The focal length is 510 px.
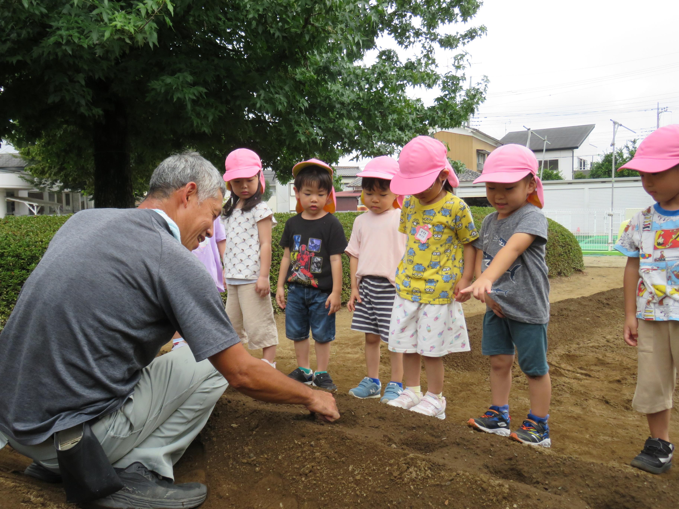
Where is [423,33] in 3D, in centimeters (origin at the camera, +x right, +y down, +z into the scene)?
(187, -492, 1136)

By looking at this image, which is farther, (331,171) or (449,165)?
(331,171)

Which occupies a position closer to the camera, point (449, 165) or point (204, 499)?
point (204, 499)

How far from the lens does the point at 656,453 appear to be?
265 centimetres

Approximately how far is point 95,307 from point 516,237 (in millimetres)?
2043

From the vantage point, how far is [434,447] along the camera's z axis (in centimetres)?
249

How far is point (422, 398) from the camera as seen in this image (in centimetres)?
322

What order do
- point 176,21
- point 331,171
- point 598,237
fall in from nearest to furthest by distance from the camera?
1. point 331,171
2. point 176,21
3. point 598,237

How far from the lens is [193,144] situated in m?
8.00

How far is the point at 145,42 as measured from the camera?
17.8ft

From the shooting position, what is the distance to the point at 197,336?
6.20 ft

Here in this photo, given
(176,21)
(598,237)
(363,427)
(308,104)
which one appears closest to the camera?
(363,427)

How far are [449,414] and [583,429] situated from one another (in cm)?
88

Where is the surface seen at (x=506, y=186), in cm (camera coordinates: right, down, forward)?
(93, -38, 284)

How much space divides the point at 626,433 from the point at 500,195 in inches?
74.1

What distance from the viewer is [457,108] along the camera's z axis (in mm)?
10367

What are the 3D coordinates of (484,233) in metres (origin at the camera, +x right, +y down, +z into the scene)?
(0.87, -0.13, 3.07)

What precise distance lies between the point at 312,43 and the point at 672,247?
190 inches

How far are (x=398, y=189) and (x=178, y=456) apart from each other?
1879mm

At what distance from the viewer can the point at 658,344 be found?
2664mm

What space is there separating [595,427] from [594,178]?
3740 centimetres

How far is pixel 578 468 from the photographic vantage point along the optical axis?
228cm

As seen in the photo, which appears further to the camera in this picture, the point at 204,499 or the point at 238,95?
the point at 238,95
